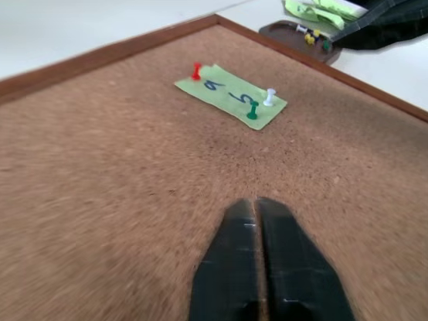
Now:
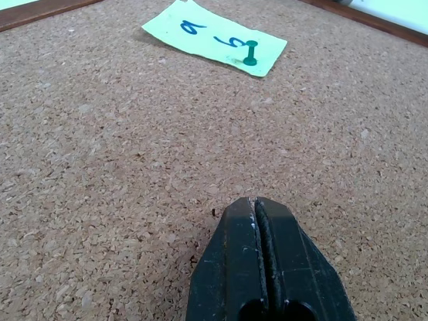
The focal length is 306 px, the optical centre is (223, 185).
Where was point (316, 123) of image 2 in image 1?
[300, 170]
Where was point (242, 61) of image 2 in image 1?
[246, 115]
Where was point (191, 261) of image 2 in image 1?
hidden
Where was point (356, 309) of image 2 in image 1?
hidden
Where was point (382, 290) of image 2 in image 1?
hidden
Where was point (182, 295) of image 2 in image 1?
hidden
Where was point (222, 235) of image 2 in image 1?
on the gripper
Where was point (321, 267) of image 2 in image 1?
on the gripper
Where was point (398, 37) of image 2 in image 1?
[369, 96]
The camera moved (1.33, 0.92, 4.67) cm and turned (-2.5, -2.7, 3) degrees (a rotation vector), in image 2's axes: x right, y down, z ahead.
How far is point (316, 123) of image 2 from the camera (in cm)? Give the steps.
In image 1: (300, 170)
Lens distortion: small
Without the rotation = (300, 170) rotated by (2.5, 2.7, -3) degrees = (315, 152)
Parallax in y = 152 - 123 = 29 px
Pixels from centre = 152 - 185 = -33 px
Depth = (focal length · move down - pixels from centre · move ahead) / parallax = (306 · 0.92 - (-33) · 4.67) / 29 = (281.52 - (-154.11)) / 29 = 435.63 / 29 = 15.0 cm
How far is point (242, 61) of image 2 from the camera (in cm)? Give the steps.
In image 1: (246, 115)
Lens distortion: small
Without the rotation = (246, 115) rotated by (2.5, 2.7, -3) degrees = (257, 99)
Parallax in y = 99 - 61 = 38 px
Pixels from centre = 99 - 185 = -86 px
Depth = (focal length · move down - pixels from centre · move ahead) / parallax = (306 · 0.92 - (-86) · 4.67) / 38 = (281.52 - (-401.62)) / 38 = 683.14 / 38 = 18.0 cm
